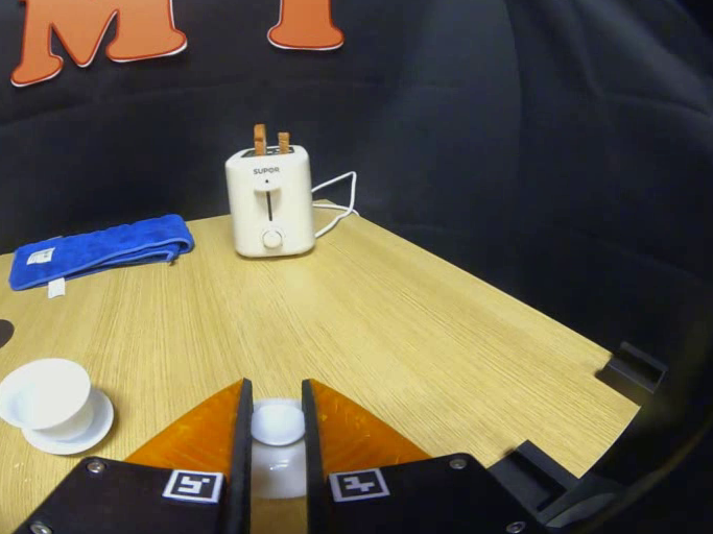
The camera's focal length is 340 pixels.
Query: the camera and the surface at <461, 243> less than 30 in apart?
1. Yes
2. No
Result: 2. No
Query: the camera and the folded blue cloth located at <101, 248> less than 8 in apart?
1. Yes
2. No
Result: 2. No
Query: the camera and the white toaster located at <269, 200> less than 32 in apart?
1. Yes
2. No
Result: 1. Yes
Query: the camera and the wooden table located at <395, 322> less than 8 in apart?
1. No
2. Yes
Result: 1. No
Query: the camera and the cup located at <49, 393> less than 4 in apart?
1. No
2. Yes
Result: 1. No
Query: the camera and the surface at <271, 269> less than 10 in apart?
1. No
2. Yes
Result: 1. No
